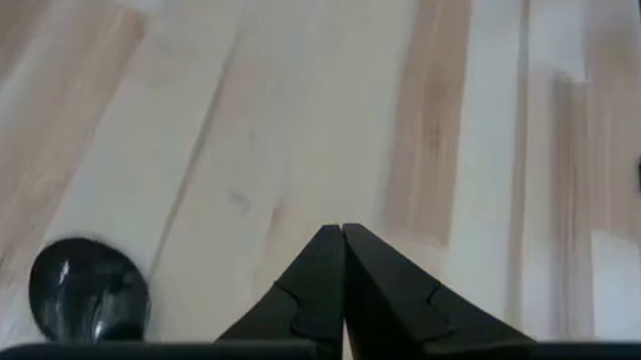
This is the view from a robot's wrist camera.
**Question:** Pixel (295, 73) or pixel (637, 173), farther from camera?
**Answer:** Pixel (637, 173).

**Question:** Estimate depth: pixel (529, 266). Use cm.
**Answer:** About 25.1 cm.

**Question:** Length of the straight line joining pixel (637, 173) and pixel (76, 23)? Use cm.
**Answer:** About 33.2 cm.

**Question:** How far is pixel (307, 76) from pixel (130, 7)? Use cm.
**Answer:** About 9.6 cm.

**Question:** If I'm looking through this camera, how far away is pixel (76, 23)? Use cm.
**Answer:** About 21.9 cm.

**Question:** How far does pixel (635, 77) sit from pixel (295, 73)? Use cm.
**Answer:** About 24.7 cm.

